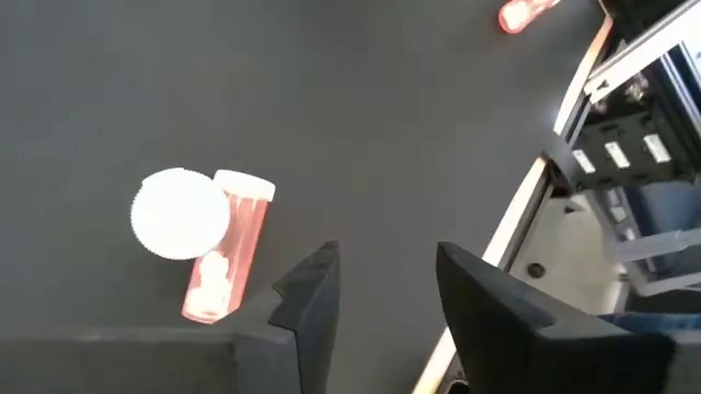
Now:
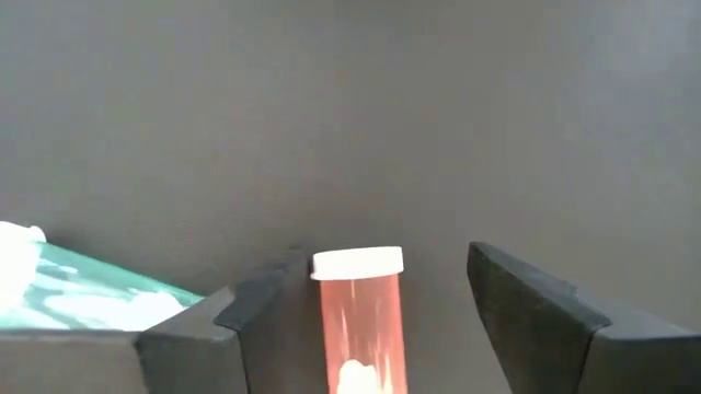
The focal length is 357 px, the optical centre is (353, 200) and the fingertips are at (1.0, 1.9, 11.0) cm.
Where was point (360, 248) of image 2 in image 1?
[249, 176]
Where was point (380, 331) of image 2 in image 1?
[243, 235]
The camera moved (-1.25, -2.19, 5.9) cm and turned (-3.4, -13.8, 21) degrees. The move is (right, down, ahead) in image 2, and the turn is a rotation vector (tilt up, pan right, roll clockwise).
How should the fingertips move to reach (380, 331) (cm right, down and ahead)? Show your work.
Match in image 1: (243, 235)
Lens distortion: small
Corrected for the turn = (243, 235) rotated by (3.4, 13.8, -21) degrees = (346, 233)
Parallax in y = 233 - 331 = -98 px
Pixels from centre = 233 - 200 = 33 px
Depth = (focal length * move down - pixels from centre * move ahead) / parallax = (357 * (-2.19) - 33 * 5.9) / (-98) = (-781.83 - 194.7) / (-98) = -976.53 / (-98) = 10.0 cm
Right of the camera = (x - centre x) * depth / focal length = (380 - 353) * 10.0 / 357 = 0.8 cm
Down from the camera = (y - centre y) * depth / focal length = (331 - 200) * 10.0 / 357 = 3.7 cm
Offset = (right, down, depth) - fingertips = (0.8, 3.7, 10.0) - (1.0, 1.9, 11.0) = (-0.2, 1.8, -1.0) cm
Would closing now pinch that exact spot? maybe
